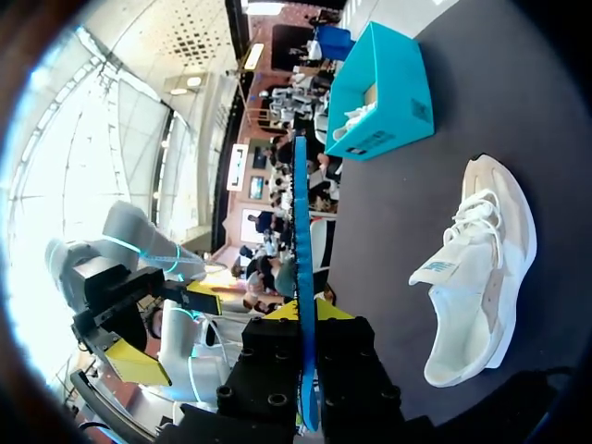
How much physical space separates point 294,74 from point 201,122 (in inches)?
128.21

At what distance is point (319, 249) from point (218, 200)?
20.401 ft

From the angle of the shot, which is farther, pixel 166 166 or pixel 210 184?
pixel 210 184

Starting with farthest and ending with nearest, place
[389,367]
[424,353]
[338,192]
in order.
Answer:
[338,192] → [389,367] → [424,353]

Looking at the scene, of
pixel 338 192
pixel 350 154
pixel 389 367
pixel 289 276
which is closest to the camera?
pixel 389 367

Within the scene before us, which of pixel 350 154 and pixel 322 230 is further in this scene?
pixel 322 230

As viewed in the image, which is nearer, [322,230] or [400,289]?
[400,289]

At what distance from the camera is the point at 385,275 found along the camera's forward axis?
1.520 ft

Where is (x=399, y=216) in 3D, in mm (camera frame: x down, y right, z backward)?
(-26, 216, -431)

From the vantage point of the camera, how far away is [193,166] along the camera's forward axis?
5476 mm

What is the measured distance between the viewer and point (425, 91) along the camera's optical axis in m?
0.28

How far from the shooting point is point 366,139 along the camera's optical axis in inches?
16.74

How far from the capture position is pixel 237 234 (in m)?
6.65

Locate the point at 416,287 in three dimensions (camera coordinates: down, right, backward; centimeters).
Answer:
(12.1, 22.0, -34.1)

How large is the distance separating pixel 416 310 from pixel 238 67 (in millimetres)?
7282

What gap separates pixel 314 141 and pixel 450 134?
5.394 ft

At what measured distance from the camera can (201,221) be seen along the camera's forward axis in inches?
250.27

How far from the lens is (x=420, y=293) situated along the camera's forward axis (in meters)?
0.33

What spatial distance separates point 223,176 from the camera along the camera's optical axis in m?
6.44

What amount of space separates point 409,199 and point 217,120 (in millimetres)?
7314

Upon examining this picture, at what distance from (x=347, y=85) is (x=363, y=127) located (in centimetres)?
38.4

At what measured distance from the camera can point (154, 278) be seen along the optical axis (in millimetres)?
154

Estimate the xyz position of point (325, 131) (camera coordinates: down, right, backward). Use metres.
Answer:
(-0.878, 0.150, -1.633)
